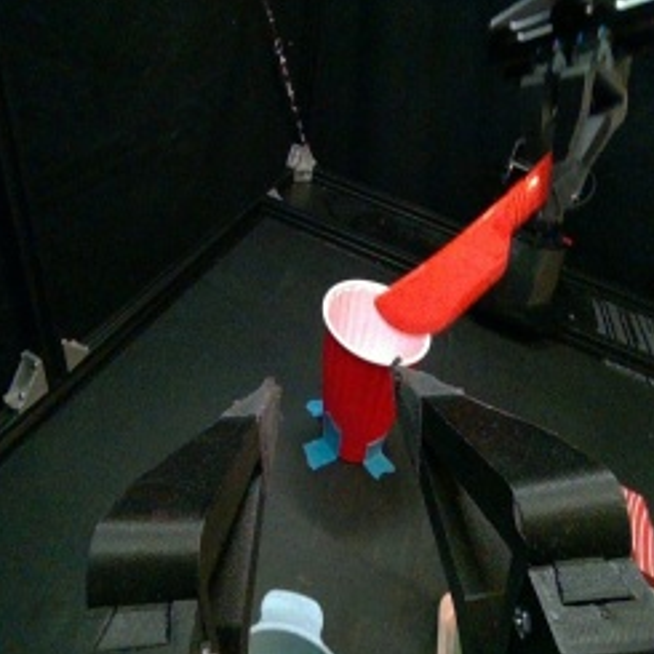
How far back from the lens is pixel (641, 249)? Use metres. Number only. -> 0.809
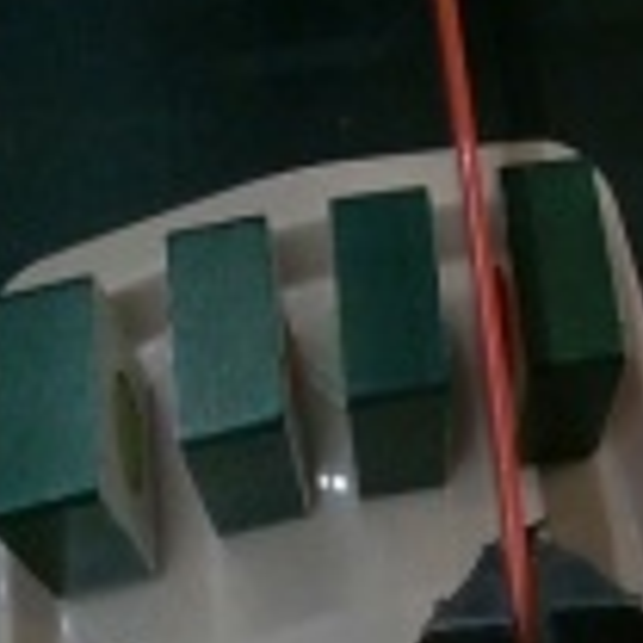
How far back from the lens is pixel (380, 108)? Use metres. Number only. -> 0.300
